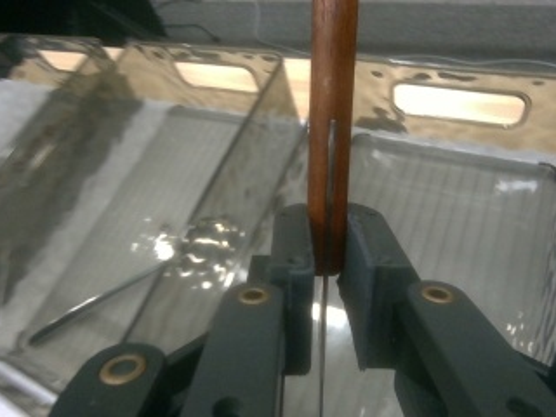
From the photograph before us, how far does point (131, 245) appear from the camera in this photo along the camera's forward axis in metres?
0.317

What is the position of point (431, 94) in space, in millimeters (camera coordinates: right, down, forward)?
(102, -75, 245)

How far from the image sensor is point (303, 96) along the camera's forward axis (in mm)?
299

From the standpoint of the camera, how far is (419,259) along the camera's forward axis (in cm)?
24.7

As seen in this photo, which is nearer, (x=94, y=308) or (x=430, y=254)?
(x=430, y=254)

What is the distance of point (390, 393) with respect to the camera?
214 mm

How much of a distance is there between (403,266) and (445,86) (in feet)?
0.649

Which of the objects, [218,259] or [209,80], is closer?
[218,259]

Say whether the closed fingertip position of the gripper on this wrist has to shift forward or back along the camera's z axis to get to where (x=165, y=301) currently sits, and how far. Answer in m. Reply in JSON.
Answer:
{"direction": "forward", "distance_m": 0.102}

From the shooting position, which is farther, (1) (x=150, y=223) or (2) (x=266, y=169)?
(1) (x=150, y=223)

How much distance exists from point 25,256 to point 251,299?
0.329m

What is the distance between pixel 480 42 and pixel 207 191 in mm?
1422

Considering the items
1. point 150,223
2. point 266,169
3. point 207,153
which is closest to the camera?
point 266,169

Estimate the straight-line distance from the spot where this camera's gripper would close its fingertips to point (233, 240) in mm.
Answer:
161

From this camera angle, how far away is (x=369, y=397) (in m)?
0.216

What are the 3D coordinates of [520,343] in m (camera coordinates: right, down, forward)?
(0.137, 0.076, 0.207)

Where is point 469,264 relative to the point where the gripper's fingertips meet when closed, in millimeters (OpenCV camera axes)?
(110, 30, 125)

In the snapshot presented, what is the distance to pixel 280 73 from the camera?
269 mm

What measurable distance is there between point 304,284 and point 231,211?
0.186 m

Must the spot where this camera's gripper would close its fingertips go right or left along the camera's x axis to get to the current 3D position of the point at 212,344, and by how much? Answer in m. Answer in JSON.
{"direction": "left", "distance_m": 0.023}

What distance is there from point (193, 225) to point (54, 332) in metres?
0.168

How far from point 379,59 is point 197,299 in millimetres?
194

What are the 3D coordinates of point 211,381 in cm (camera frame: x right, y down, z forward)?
(-0.9, 2.3, 5.1)

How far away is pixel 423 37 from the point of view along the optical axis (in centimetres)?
135.2

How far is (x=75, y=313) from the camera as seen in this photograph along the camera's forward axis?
0.978 feet

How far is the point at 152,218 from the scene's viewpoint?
12.80 inches

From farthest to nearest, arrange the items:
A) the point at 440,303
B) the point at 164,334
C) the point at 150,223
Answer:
the point at 150,223
the point at 164,334
the point at 440,303
